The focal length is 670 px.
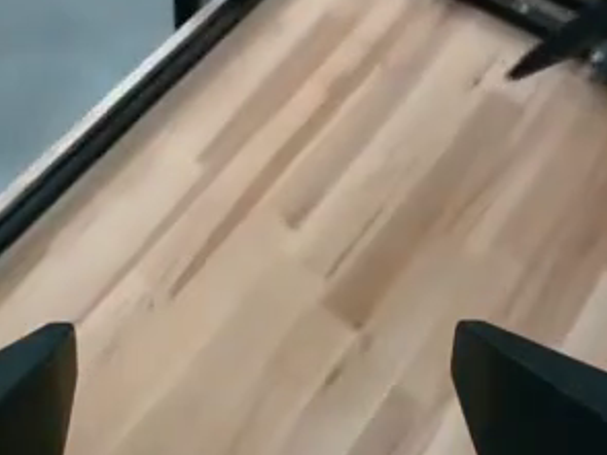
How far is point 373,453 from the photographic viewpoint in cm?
49.6

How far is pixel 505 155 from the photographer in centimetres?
64.0

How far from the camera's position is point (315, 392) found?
1.683 feet

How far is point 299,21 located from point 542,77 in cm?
24.5

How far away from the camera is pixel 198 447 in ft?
1.581

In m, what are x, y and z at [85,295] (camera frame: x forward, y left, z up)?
(0.527, 0.179, -0.056)

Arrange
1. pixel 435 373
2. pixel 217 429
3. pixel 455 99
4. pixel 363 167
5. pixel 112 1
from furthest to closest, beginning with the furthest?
pixel 112 1 → pixel 455 99 → pixel 363 167 → pixel 435 373 → pixel 217 429

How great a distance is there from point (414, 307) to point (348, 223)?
9.1cm

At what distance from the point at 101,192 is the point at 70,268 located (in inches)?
3.04

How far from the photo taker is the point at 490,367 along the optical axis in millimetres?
99

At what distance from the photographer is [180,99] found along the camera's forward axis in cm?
63.2

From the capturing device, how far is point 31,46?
1751mm

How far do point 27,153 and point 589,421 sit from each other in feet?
5.528

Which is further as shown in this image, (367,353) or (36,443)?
(367,353)

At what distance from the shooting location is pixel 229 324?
531mm

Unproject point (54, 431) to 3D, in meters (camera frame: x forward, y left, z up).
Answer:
(0.091, 0.036, -0.029)

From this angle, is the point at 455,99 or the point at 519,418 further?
the point at 455,99

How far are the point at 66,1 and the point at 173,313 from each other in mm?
1604

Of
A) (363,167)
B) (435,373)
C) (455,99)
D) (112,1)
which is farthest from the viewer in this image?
(112,1)

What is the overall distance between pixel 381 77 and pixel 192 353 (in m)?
0.332

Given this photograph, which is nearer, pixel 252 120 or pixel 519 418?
pixel 519 418

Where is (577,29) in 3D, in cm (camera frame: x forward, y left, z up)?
(30.6, -11.6, 8.5)

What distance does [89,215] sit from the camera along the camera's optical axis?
562mm
